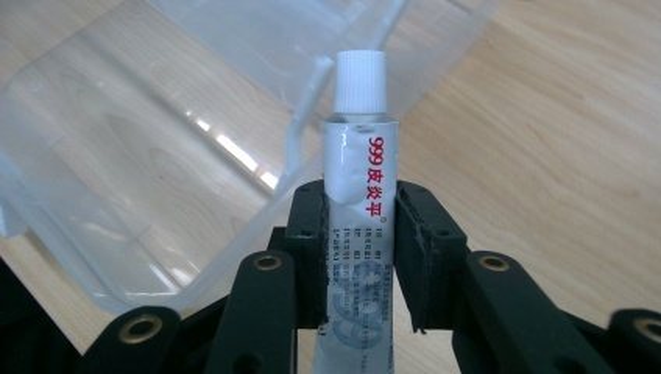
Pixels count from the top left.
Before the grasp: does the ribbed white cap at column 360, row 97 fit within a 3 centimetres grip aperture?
yes
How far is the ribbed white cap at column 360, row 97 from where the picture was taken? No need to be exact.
0.09 metres, roughly.
